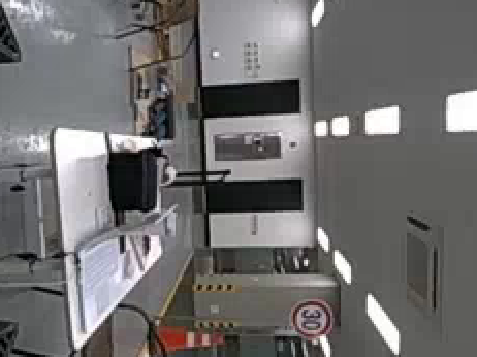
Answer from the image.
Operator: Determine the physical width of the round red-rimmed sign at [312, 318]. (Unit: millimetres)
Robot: 453 millimetres.
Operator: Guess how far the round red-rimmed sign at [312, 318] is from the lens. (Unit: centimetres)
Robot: 487.6 centimetres.
